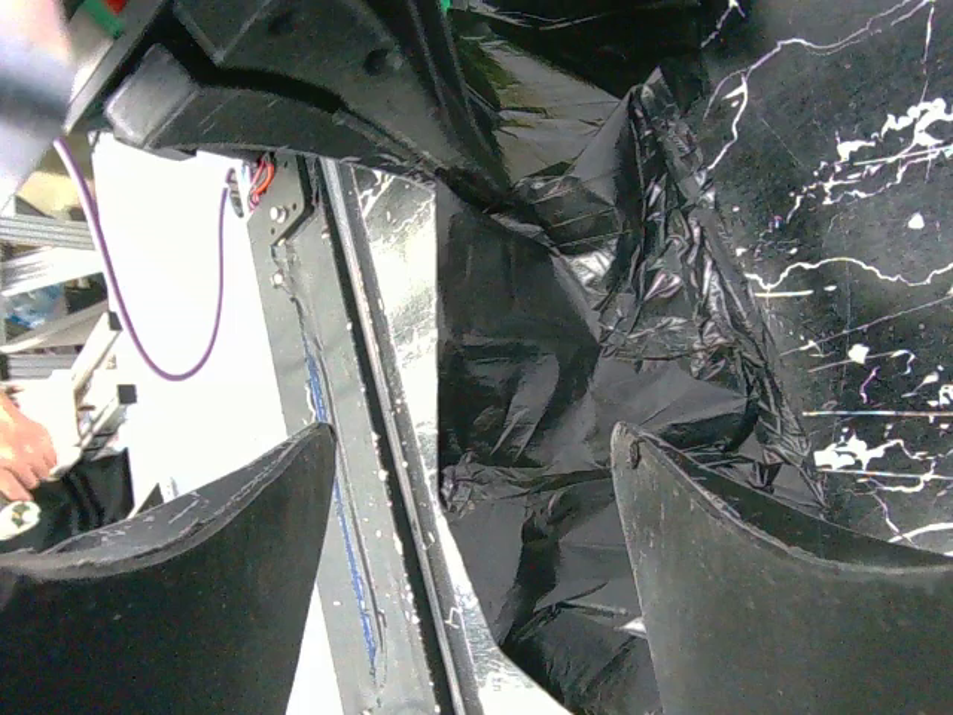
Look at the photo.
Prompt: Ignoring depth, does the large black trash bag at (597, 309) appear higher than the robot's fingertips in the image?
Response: Yes.

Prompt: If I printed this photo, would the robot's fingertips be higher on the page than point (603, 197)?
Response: No.

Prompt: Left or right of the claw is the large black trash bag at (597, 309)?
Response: Right.

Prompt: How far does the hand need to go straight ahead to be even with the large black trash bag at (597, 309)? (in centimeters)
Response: 5.9 centimeters.

